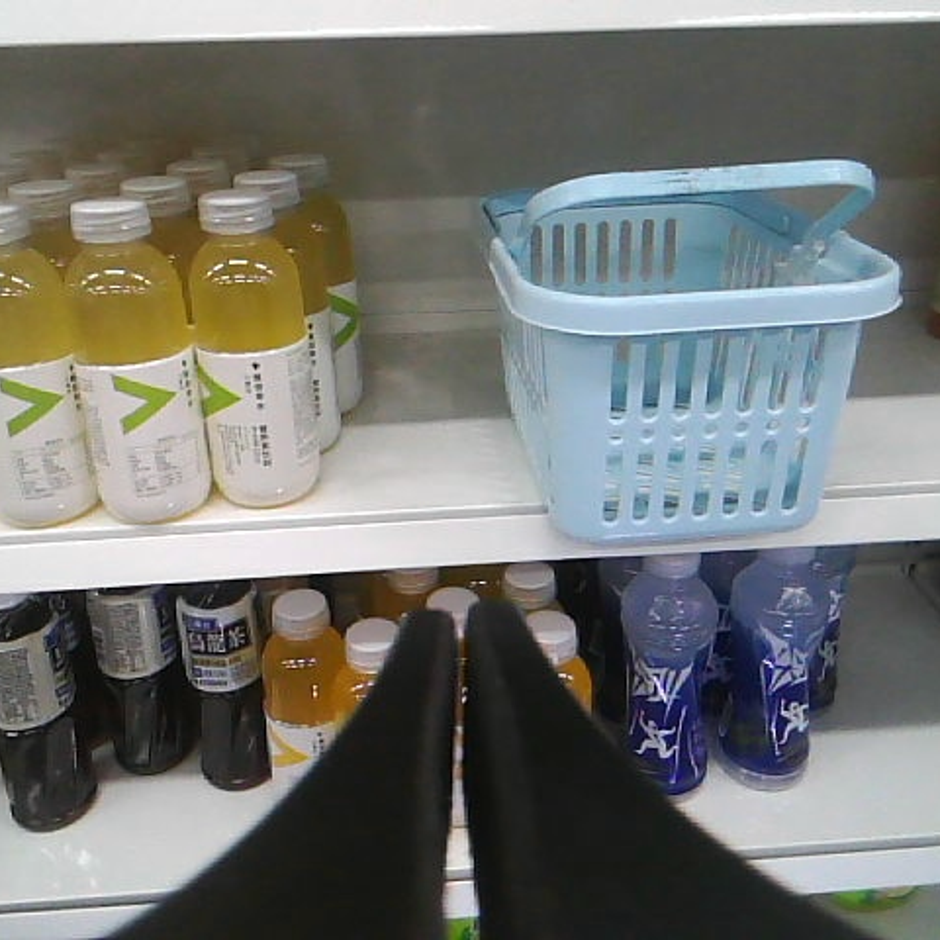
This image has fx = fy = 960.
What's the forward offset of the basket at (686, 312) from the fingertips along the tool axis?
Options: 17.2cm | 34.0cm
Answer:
34.0cm
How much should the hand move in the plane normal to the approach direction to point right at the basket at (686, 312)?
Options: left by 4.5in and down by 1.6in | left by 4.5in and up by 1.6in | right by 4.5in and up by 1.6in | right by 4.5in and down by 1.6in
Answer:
right by 4.5in and down by 1.6in
